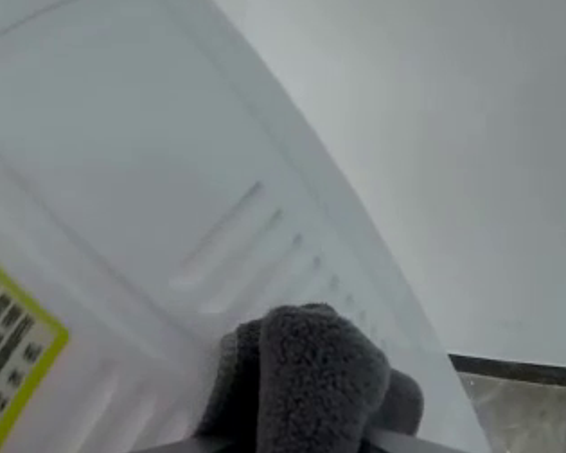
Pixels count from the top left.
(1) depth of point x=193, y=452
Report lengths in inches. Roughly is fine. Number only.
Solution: 3
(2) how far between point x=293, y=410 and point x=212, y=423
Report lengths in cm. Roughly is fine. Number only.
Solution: 4
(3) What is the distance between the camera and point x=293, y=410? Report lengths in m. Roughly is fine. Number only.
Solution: 0.06
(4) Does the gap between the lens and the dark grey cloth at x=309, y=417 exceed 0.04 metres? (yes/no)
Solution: yes
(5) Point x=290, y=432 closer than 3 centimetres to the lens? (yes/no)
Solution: no
